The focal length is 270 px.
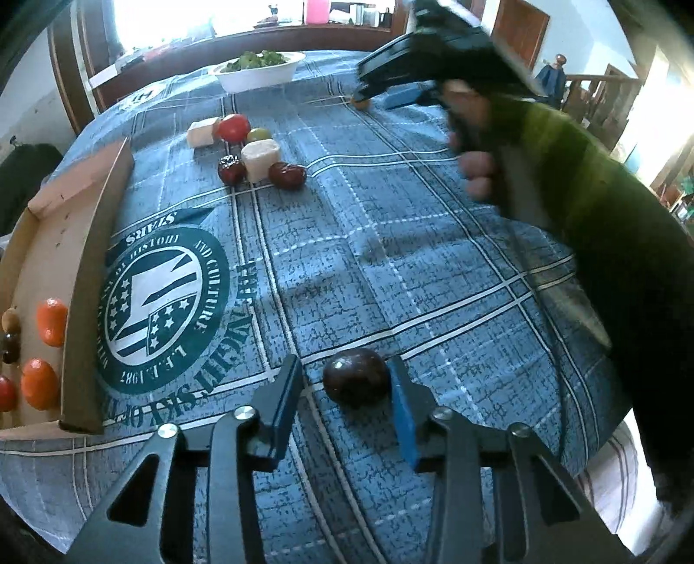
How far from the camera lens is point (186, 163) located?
0.675ft

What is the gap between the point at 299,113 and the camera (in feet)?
0.842

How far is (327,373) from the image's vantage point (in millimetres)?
110

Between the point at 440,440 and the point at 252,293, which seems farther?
the point at 252,293

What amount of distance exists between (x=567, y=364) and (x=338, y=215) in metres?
0.181

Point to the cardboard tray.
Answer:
(93,269)

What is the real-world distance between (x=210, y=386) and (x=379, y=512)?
0.098 metres

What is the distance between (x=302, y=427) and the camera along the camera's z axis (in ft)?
0.352

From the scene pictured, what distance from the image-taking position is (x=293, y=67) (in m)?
0.277

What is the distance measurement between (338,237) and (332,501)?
0.145 metres

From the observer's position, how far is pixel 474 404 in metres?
0.113

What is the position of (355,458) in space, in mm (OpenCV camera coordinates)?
(5, 72, 100)

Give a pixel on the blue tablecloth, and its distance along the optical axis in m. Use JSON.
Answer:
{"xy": [434, 243], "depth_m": 0.167}

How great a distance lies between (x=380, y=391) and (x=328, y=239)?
0.095 meters

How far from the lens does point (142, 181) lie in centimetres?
19.3

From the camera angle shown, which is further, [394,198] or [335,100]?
[335,100]

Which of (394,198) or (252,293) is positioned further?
(394,198)

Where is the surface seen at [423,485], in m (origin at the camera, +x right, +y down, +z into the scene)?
(0.035, 0.085, 0.092)

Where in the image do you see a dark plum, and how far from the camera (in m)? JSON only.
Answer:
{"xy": [356, 383], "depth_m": 0.105}

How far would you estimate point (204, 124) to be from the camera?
200mm
